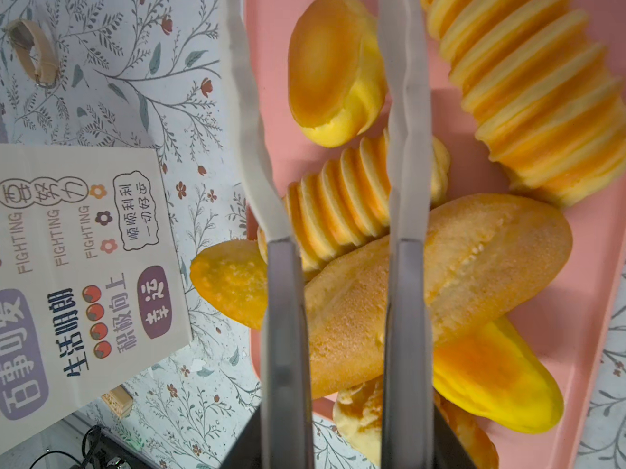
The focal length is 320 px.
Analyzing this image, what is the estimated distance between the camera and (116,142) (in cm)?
40.1

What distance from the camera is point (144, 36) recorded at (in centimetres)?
34.5

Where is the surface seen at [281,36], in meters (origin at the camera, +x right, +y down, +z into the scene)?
(-0.024, -0.148, 0.254)

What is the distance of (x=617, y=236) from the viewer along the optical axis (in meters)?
0.159

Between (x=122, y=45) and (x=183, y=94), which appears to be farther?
(x=122, y=45)

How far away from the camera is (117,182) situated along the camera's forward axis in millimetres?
327

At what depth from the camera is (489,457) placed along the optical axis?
0.633 ft

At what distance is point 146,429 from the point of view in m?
0.492

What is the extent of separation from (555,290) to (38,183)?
0.384m

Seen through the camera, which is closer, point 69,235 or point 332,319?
point 332,319

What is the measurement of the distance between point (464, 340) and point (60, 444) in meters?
0.812

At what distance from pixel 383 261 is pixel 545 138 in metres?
0.101

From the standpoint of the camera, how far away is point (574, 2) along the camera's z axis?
15.5 centimetres

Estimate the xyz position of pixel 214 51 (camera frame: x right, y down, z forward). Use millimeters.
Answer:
(-88, -157, 299)

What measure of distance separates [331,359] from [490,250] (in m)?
0.101

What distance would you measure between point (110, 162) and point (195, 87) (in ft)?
0.342

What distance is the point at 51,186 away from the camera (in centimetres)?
28.3

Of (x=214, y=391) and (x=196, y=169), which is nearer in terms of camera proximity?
(x=196, y=169)

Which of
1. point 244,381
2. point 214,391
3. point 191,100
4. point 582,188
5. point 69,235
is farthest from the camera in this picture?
point 214,391

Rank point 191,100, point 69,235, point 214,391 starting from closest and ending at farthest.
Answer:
point 69,235, point 191,100, point 214,391

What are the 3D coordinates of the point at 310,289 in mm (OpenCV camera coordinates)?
(0, 34, 213)

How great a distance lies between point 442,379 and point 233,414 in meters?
0.278

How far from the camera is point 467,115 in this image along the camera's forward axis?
19.5 centimetres
